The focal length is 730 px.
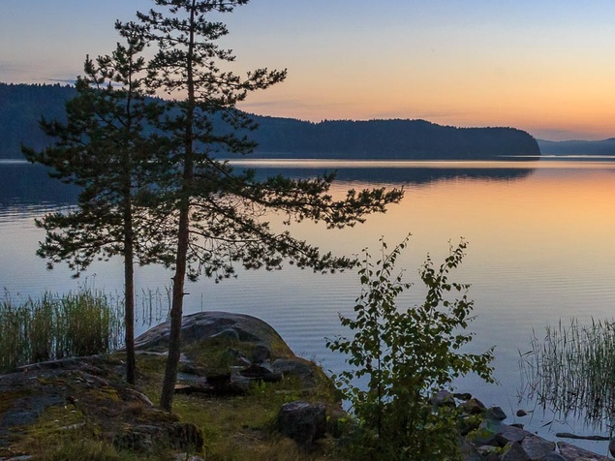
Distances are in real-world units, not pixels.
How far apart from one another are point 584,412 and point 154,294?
20768 millimetres

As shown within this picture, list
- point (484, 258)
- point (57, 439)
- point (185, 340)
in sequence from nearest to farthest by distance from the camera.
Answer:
1. point (57, 439)
2. point (185, 340)
3. point (484, 258)

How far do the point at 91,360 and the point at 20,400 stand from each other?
25.4ft

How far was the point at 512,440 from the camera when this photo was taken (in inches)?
593

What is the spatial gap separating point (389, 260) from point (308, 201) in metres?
4.43

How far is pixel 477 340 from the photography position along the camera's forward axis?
24.4 meters

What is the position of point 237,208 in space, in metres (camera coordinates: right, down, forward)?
(-1.45, -0.46, 16.73)

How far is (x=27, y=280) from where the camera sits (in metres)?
38.5

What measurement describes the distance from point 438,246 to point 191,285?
17862mm

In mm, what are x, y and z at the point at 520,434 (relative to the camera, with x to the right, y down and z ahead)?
(4660, 4507, 15472)

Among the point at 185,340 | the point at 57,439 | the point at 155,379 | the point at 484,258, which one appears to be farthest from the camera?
the point at 484,258

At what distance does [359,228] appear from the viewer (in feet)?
191

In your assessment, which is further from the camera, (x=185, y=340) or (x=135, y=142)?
(x=185, y=340)

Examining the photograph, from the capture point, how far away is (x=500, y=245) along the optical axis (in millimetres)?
48094

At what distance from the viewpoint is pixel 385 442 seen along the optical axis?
8516mm

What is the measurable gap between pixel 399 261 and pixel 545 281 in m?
9.30

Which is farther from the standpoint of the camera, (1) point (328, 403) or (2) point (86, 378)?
(1) point (328, 403)

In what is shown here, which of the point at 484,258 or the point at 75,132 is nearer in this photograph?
the point at 75,132

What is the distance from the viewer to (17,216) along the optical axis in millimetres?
66209

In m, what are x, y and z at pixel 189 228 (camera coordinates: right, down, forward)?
(-2.49, -0.03, 16.93)

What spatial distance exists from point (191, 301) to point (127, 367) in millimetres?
14972

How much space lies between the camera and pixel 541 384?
19703 millimetres

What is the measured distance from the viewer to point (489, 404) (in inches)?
736
